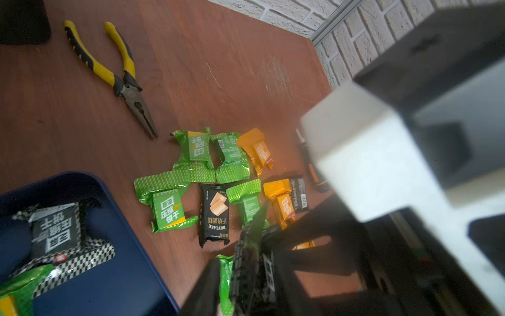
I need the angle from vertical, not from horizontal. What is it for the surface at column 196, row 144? 84 deg
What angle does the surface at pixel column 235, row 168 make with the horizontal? 7 deg
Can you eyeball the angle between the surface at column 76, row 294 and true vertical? 88 deg
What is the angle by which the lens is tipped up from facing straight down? 40 deg
